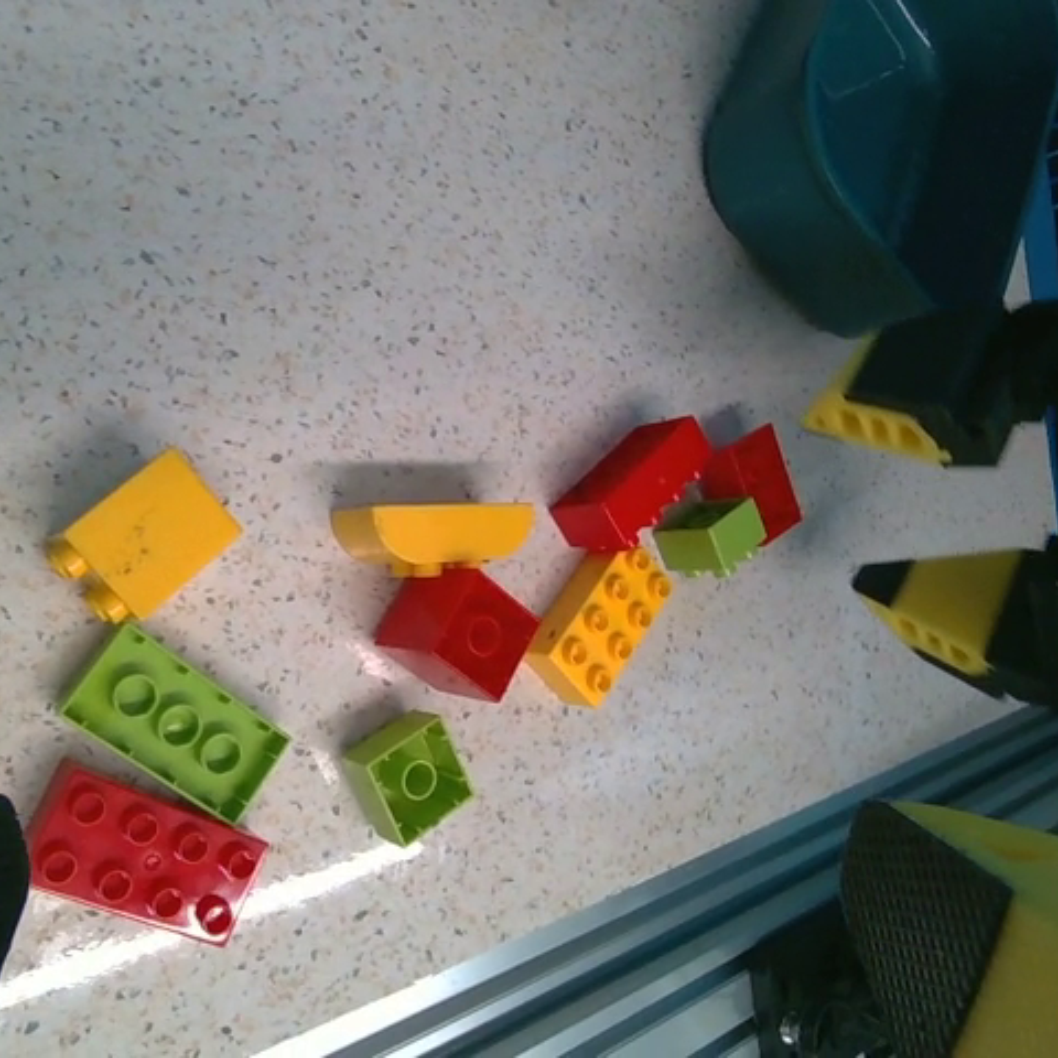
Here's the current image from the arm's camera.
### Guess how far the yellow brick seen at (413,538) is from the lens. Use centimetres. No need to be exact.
28 cm.

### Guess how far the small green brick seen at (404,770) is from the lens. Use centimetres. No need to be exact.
28 cm.

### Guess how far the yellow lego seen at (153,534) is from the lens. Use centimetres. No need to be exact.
23 cm.

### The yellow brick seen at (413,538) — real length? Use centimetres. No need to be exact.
6 cm.

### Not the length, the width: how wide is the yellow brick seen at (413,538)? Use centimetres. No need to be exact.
2 cm.

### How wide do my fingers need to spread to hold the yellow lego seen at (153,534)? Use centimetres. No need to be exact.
4 cm.

